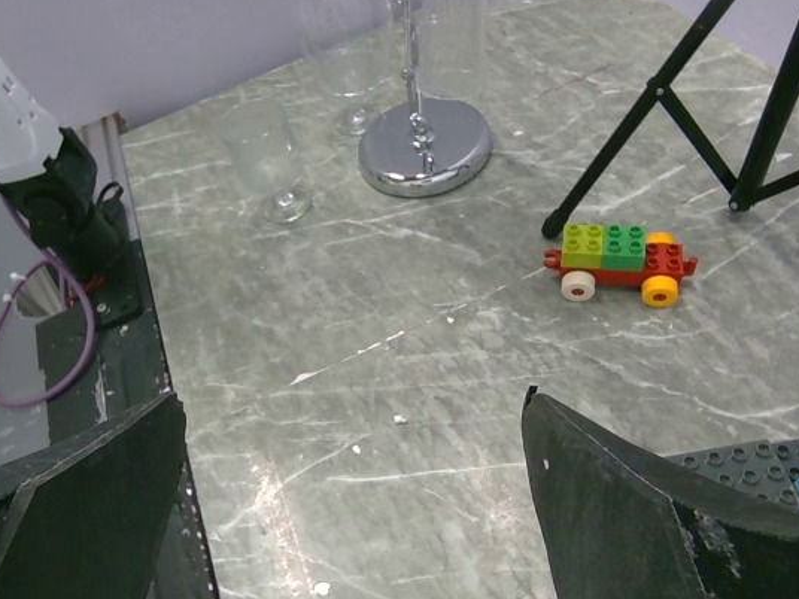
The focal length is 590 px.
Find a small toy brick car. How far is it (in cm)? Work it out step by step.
Position in the image: (598, 255)
Edges: (544, 259), (694, 269)
Apparent size = sqrt((694 - 544)**2 + (269 - 259)**2) = 150 px
Physical size ~ 12.0 cm
Depth = focal length * physical size / apparent size = 590 * 12.0 / 150 = 47.2 cm
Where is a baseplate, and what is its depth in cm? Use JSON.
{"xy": [760, 468], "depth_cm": 38.3}
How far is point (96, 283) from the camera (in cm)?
62.4
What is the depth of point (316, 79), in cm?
78.3
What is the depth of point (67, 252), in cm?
59.5
